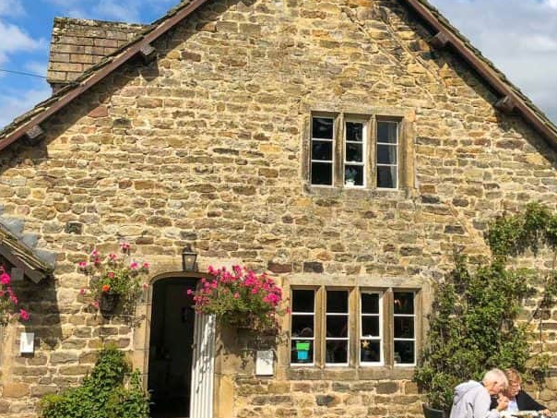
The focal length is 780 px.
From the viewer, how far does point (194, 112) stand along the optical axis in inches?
455

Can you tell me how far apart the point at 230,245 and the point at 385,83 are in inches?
140

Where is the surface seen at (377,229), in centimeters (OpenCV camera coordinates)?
(151, 30, 1189)

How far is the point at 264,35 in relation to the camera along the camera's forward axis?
11930 mm

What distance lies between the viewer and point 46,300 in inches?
423

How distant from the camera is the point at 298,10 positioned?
39.6ft

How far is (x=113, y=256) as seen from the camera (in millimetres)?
11004

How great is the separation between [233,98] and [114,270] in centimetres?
306

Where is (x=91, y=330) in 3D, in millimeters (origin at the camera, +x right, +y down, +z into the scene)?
(-2520, 1637, 10847)

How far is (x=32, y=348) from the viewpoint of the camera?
10653mm

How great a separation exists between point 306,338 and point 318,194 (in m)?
2.13

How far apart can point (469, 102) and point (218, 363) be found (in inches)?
222

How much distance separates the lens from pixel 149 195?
11.3 m

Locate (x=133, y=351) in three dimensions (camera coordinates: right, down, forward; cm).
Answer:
(-197, 193, 1092)

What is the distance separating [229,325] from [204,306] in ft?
1.53

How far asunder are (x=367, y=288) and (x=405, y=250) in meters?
0.82

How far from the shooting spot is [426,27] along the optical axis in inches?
489

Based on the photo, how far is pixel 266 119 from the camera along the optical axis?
38.6 ft
